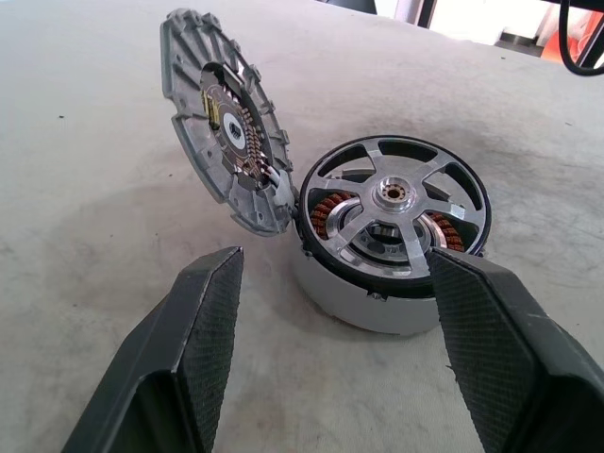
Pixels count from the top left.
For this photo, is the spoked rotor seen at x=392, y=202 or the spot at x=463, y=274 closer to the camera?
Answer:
spot at x=463, y=274
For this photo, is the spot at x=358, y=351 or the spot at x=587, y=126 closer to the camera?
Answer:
spot at x=358, y=351
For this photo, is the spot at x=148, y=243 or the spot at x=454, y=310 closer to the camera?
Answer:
spot at x=454, y=310
